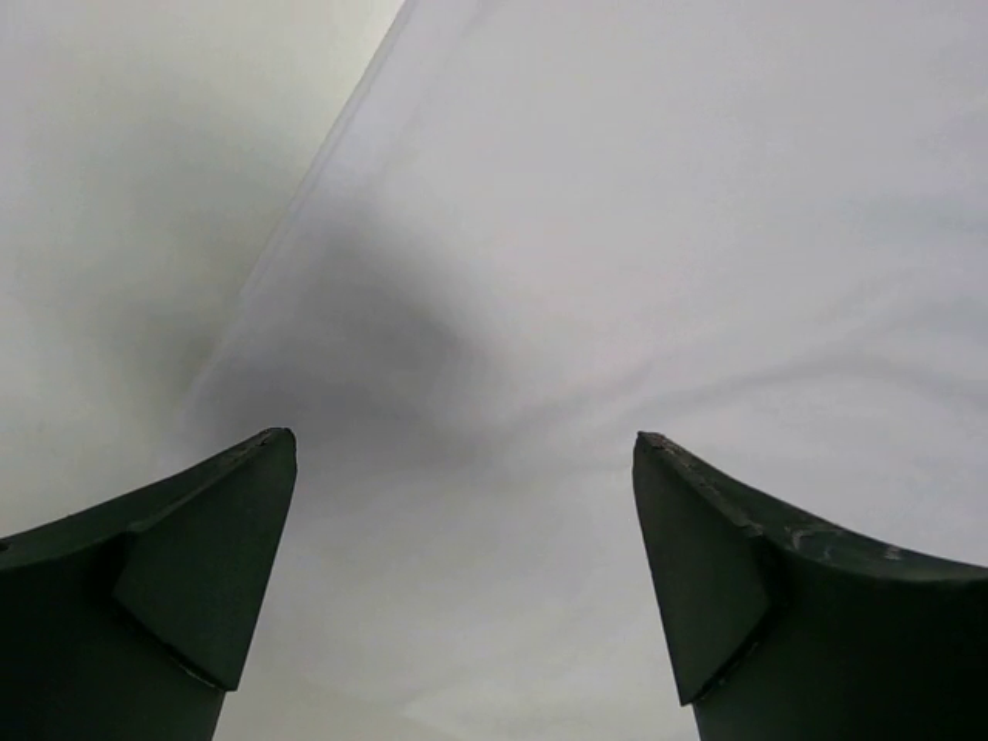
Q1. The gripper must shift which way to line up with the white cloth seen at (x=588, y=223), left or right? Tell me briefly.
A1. Pretty sure it's right.

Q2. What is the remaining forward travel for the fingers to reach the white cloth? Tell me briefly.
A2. The white cloth: 4.7 in.

